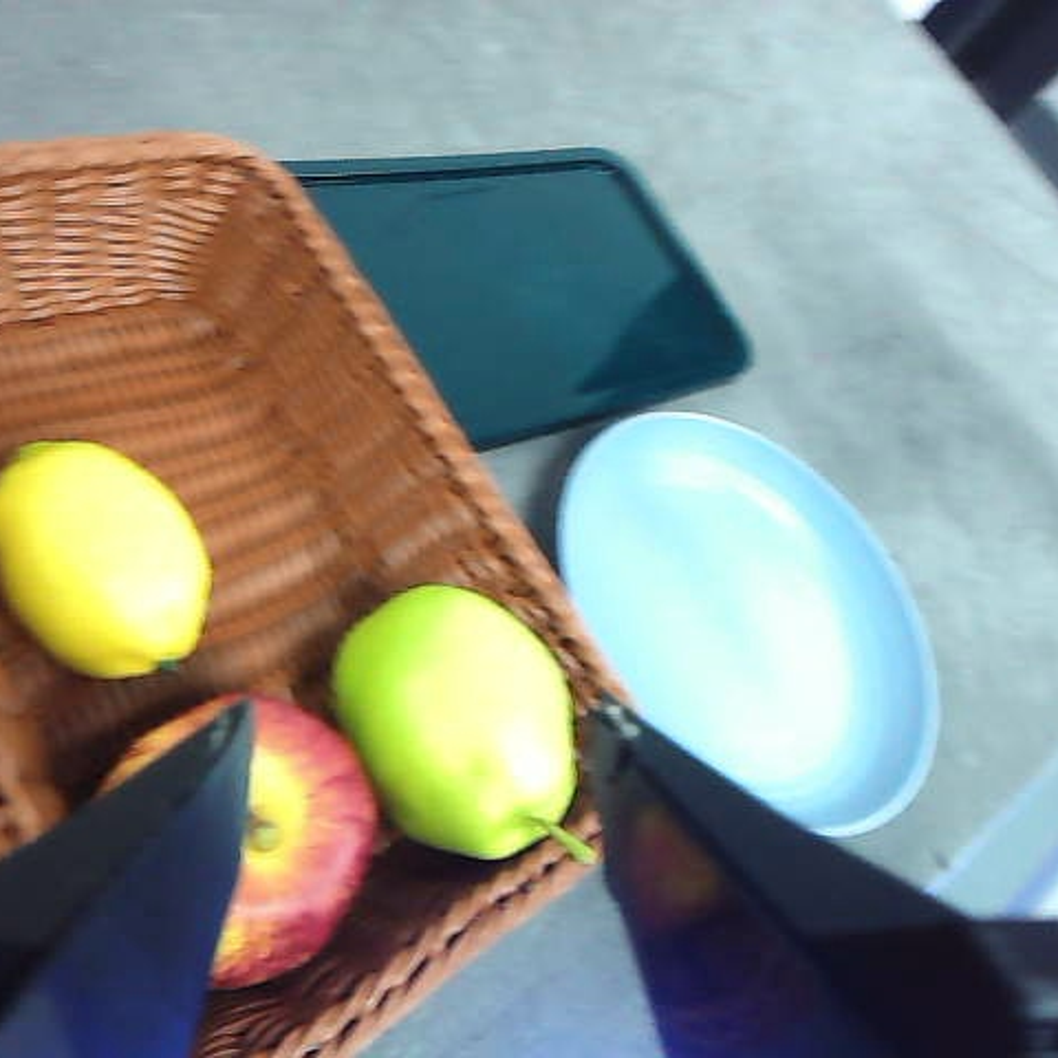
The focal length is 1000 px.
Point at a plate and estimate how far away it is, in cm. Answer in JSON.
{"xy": [752, 616], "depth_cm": 47.3}
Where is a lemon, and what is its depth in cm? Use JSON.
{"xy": [95, 545], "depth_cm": 27.9}
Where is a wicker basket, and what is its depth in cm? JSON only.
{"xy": [146, 296], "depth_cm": 39.6}
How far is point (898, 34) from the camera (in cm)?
89.9
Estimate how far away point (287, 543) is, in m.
0.373
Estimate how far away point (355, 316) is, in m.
0.369
